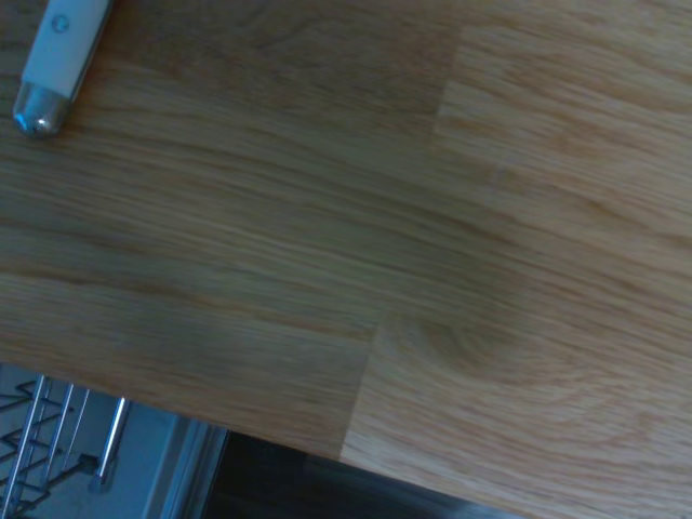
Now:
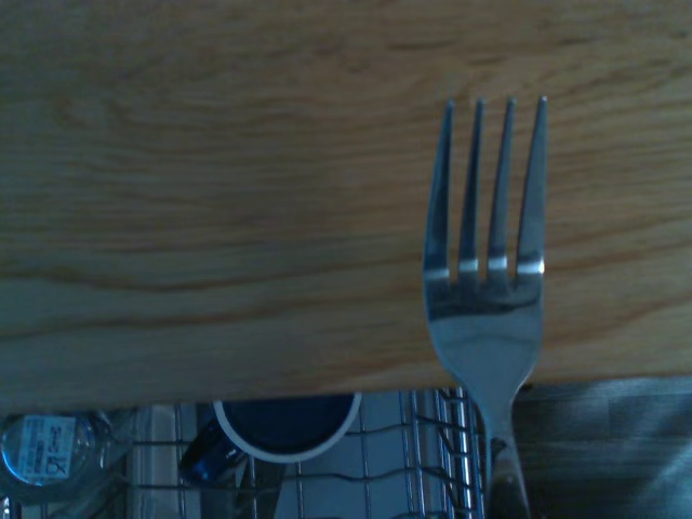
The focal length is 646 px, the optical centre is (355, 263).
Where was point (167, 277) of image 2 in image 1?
out of view
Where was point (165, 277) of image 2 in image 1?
out of view
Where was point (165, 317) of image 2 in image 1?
out of view
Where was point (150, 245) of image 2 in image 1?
out of view
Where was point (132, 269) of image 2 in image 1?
out of view
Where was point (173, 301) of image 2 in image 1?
out of view
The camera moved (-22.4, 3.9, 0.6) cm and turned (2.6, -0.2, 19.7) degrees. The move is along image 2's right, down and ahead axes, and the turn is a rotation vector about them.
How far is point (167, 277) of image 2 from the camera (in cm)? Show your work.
In image 1: out of view, so can't triangulate
Depth ≈ 20.4 cm
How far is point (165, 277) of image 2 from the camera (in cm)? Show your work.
In image 1: out of view, so can't triangulate
Depth ≈ 20.4 cm
